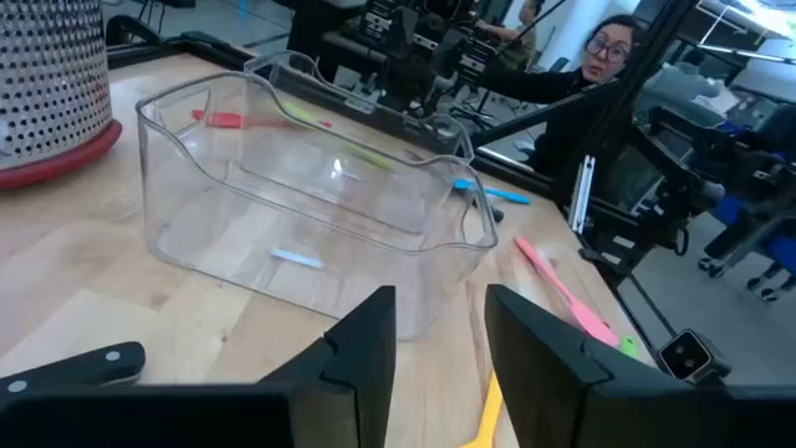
[request] Relative to my fingertips, how far to the side is the yellow spatula at pixel (488, 428)?
[reply] right by 5.0 centimetres
[request] Is the gripper going to be short of the yellow spatula at pixel (488, 428) even after moving 20 centimetres in the direction it points? Write 1 for yes and 0 for no.
[reply] 0
